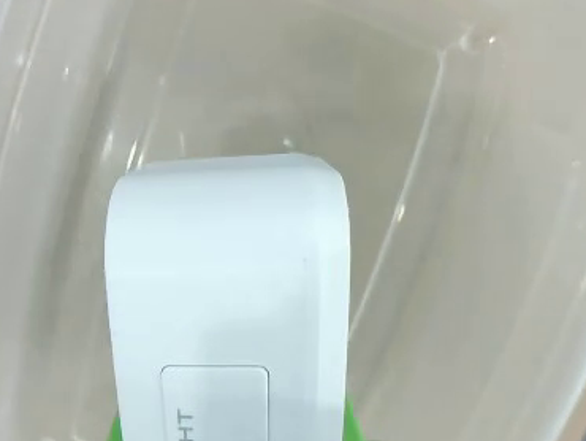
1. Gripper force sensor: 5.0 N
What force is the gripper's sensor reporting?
The gripper's force sensor is reporting 5.0 N.
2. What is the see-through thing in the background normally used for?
Holding or storing things
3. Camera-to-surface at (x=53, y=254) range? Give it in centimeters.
24.4cm
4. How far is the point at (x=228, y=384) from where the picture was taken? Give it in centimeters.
9.9cm
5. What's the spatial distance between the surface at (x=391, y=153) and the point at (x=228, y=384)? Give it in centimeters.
17.3cm
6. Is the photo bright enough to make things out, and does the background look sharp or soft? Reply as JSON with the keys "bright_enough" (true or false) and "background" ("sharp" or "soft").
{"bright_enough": true, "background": "soft"}
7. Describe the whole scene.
A smooth white device with rounded corners sticks up from the bottom of the photo, with bits of green showing on both sides of it. Part of some grey lettering can be seen on a raised panel on its front. Behind it is what looks like a clear plastic container with shiny edges, and it appears empty.
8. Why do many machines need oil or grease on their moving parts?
It cuts down friction, so the parts move smoothly and wear out more slowly.
